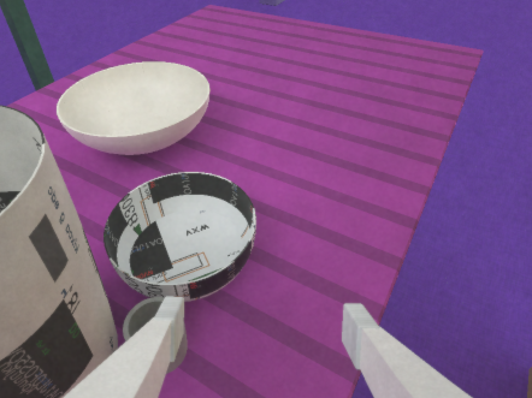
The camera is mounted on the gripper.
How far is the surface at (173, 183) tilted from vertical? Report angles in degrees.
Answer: Roughly 5 degrees.
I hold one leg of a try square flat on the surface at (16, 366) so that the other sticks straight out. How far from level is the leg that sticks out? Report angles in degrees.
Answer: Roughly 2 degrees.
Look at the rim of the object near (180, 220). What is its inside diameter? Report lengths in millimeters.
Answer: Roughly 118 millimeters.
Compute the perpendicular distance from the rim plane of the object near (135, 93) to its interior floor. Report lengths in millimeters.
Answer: Roughly 53 millimeters.
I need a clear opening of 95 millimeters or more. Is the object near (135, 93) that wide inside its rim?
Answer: Yes.
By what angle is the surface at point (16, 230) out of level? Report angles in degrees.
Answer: Roughly 90 degrees.
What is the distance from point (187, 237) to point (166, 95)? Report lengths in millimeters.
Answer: Roughly 231 millimeters.
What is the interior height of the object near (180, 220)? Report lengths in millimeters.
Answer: Roughly 37 millimeters.
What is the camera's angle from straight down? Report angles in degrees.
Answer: Roughly 46 degrees.
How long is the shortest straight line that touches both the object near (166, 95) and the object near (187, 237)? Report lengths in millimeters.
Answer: Roughly 50 millimeters.
